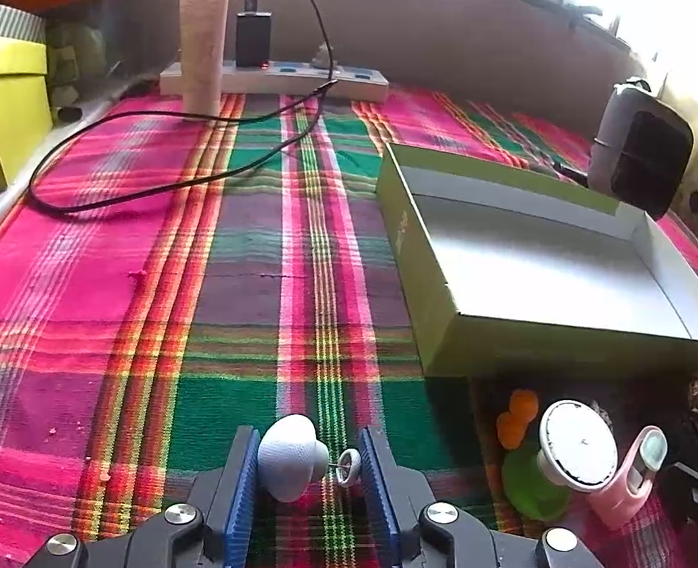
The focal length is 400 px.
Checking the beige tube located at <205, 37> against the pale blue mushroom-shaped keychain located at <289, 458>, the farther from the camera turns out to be the beige tube.
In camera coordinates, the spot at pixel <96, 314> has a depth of 149 mm.
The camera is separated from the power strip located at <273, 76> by 391 mm.
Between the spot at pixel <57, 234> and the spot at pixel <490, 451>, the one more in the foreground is the spot at pixel <490, 451>.
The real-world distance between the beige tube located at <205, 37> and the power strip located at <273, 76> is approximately 124 mm.
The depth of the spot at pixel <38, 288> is 154 mm.
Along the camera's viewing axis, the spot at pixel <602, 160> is 330 mm out.
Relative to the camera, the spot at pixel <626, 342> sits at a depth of 148 mm.
